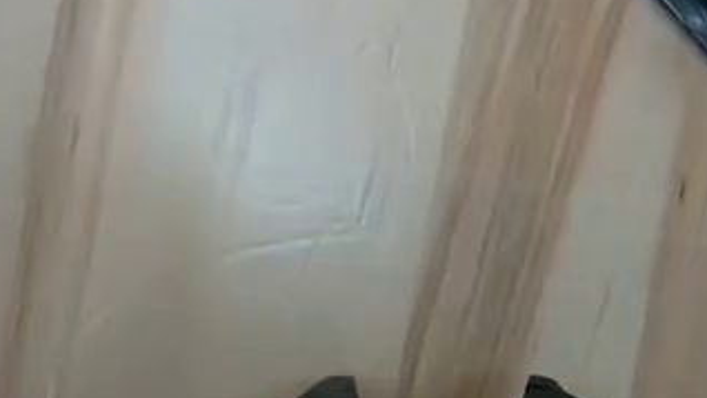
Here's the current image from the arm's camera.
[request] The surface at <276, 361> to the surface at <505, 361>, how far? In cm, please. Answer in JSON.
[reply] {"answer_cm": 3.8}
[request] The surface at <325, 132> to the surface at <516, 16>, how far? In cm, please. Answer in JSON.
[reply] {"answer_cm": 3.7}
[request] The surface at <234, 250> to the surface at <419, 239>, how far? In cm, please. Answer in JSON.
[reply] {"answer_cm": 2.8}
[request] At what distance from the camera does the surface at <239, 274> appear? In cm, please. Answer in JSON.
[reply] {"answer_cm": 10.4}
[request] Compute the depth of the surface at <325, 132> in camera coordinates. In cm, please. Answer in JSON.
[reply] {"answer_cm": 10.8}
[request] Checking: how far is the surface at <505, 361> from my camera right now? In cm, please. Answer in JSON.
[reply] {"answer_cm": 11.5}
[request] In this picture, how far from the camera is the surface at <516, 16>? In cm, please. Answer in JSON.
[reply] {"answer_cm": 11.8}
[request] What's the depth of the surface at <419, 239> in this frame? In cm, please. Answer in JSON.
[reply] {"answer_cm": 11.2}
